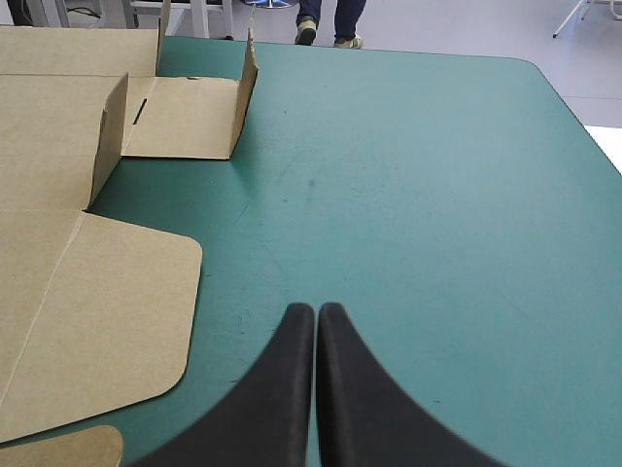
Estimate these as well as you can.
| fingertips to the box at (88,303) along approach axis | 18 cm |
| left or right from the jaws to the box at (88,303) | left |
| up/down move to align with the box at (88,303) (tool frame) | 10 cm down |
